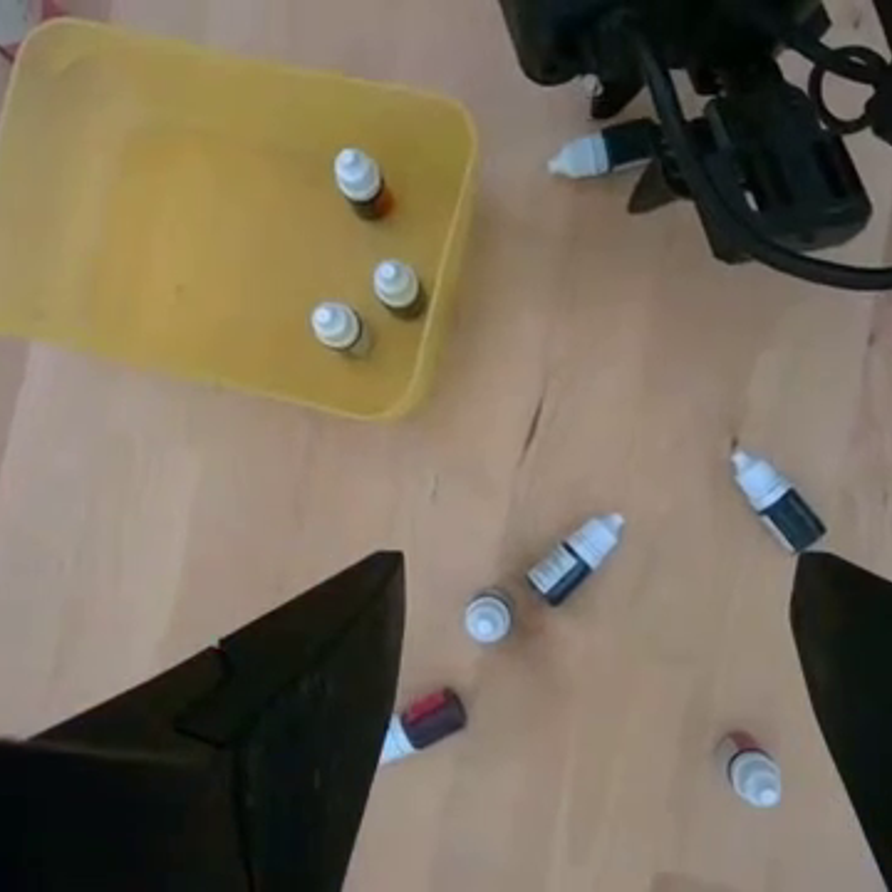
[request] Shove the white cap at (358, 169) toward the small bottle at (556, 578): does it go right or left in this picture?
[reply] Right
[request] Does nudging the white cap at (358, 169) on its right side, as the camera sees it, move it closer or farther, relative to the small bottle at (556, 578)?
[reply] Farther
